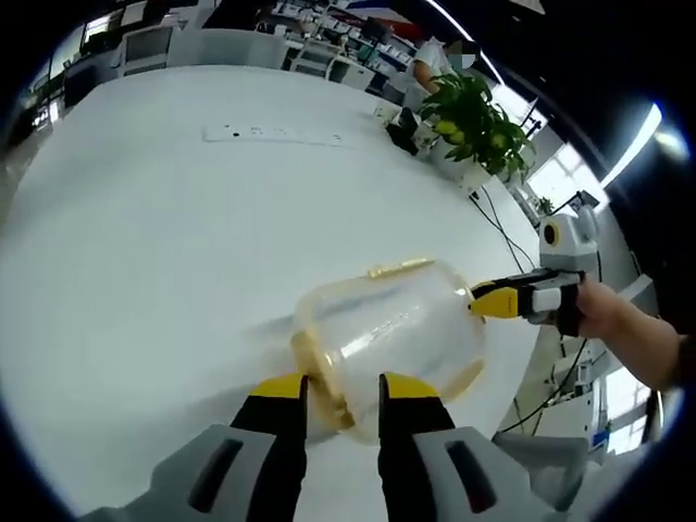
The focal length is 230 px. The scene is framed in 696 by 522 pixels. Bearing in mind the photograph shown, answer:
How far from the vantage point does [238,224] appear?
21.9 cm

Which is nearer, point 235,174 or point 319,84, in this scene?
point 235,174

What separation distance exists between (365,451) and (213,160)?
1.228 ft

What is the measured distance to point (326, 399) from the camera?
11.0cm

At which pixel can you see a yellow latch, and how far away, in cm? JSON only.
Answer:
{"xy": [324, 383], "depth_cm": 11.0}

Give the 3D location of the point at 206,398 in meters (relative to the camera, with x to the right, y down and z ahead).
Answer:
(-0.102, 0.096, 0.129)

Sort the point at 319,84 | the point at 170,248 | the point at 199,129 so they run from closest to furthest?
1. the point at 170,248
2. the point at 199,129
3. the point at 319,84

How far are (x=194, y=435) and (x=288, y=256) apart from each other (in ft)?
0.62

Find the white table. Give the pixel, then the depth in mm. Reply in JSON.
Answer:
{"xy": [152, 239], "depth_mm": 165}

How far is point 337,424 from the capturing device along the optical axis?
0.10 m

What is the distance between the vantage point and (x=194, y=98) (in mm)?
305

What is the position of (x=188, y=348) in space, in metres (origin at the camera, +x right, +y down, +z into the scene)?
(-0.120, 0.061, 0.141)

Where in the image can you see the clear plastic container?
(392, 326)

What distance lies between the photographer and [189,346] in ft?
0.47

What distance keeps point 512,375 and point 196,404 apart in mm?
467

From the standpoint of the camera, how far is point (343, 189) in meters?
0.33

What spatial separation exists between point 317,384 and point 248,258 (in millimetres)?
140

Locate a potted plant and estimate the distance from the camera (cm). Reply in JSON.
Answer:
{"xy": [473, 109], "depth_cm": 41.4}

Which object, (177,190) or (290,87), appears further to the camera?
(290,87)

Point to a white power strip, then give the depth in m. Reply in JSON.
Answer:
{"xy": [272, 135], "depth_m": 0.328}

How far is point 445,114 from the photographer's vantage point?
1.532 ft

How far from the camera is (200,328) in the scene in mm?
155
